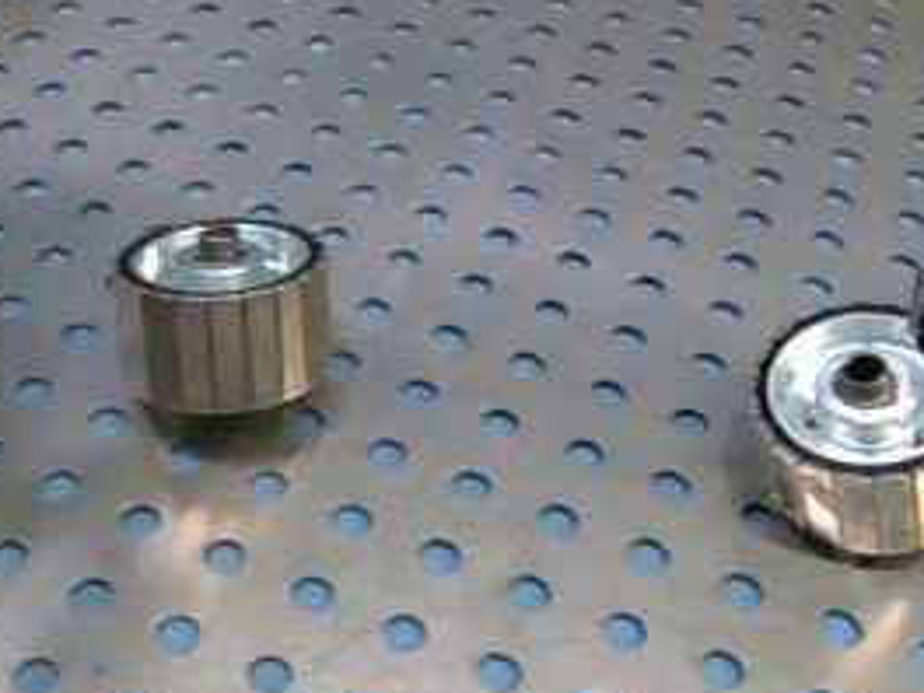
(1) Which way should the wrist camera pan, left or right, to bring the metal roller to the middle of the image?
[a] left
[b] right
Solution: a
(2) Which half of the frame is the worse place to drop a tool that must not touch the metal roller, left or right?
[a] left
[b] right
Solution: a
